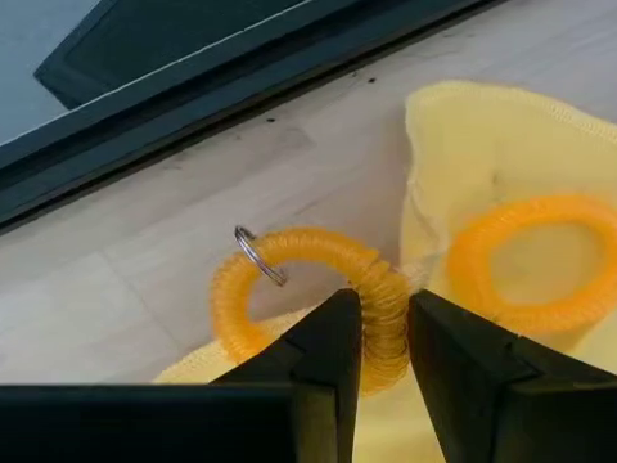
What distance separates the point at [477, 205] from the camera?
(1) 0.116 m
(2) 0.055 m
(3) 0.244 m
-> (1) 0.116 m
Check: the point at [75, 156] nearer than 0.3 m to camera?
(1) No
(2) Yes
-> (2) Yes
